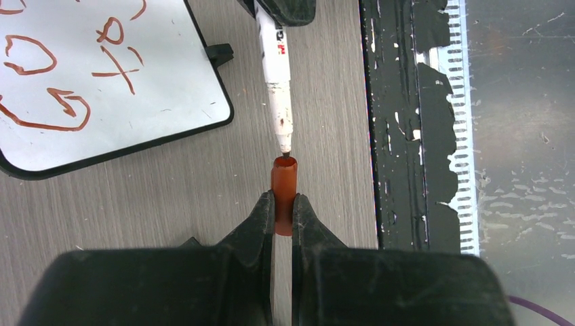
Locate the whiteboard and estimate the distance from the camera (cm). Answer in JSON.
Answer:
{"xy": [156, 88], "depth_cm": 27.4}

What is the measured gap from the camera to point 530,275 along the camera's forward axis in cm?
38.7

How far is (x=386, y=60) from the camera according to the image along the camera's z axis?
1.196ft

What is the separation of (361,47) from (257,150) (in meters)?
0.18

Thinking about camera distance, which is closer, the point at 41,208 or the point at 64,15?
the point at 64,15

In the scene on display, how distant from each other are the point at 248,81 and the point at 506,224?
0.38m

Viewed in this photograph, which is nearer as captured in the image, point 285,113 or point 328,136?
point 285,113

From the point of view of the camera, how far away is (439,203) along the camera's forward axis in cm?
37.5

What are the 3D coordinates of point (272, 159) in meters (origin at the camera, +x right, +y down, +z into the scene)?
(-0.019, -0.007, 0.368)

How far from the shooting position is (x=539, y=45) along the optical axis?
1.206 ft

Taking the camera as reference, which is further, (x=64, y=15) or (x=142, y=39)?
(x=142, y=39)

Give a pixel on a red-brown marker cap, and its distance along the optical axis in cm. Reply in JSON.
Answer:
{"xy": [284, 183], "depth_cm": 13.3}

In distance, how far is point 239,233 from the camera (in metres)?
0.09

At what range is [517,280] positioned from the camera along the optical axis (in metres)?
0.39

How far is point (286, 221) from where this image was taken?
0.10m

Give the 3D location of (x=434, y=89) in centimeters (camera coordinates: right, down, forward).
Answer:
(18.5, -9.4, 36.6)

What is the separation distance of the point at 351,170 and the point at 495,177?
0.19 meters

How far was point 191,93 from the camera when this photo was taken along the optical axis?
0.30 m

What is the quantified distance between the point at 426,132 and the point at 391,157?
5.4 cm
